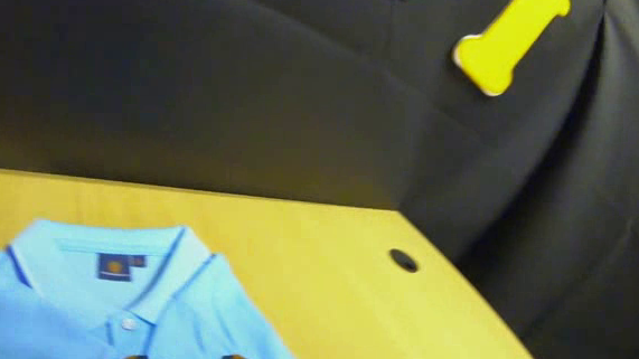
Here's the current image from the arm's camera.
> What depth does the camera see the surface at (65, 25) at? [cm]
18.0 centimetres
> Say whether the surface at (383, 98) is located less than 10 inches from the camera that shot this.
No
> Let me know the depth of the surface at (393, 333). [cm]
32.9 centimetres
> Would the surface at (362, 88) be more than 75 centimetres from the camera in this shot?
No
